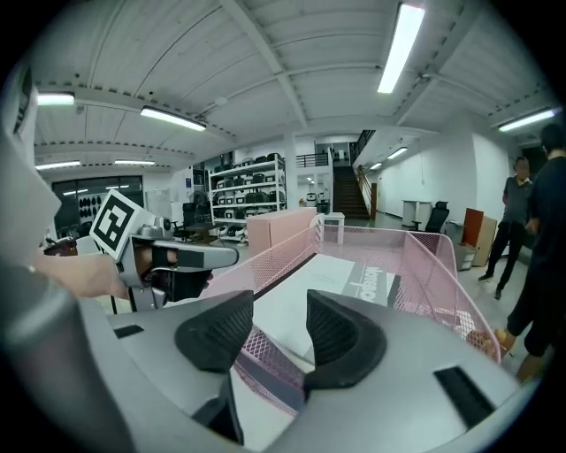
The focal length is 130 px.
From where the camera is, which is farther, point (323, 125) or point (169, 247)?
point (323, 125)

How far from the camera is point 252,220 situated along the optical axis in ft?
0.813

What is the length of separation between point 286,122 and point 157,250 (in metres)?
3.479

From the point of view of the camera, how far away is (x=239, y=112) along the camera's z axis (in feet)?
7.005

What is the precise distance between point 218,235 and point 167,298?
10.586 feet

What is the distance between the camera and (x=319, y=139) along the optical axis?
20.024 feet

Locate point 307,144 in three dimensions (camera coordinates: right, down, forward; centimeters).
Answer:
(133.0, -406.0, 618.6)

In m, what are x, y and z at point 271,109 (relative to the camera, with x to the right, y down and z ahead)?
(-0.180, -2.230, 2.125)

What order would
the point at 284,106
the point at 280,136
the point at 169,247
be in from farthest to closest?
the point at 280,136 → the point at 284,106 → the point at 169,247

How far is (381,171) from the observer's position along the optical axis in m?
4.621

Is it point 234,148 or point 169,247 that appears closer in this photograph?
point 169,247

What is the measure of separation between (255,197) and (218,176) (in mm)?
1464

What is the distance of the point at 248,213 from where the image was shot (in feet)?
10.574

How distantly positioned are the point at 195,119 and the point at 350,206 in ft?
18.072

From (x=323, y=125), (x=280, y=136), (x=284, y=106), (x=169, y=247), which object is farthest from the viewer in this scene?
(x=280, y=136)

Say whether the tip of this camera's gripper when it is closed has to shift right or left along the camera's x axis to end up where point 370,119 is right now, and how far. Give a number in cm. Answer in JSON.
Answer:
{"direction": "right", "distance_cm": 186.8}

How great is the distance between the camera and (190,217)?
3208 mm

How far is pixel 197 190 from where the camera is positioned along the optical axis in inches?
239.22

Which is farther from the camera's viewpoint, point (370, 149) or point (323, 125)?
point (370, 149)

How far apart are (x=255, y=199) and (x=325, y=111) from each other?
242.4 cm

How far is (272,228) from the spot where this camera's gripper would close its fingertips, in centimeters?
13.1

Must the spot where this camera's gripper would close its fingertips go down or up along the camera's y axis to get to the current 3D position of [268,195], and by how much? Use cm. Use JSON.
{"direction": "up", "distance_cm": 68.5}

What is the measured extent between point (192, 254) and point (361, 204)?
5732 mm

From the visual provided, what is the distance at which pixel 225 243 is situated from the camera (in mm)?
3419

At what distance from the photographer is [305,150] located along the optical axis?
6.272 meters

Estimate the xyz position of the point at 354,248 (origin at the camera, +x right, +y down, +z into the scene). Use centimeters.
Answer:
(18.0, 6.0, 30.5)

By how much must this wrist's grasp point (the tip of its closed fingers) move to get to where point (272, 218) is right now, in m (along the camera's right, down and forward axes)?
(-0.008, -0.064, 0.128)
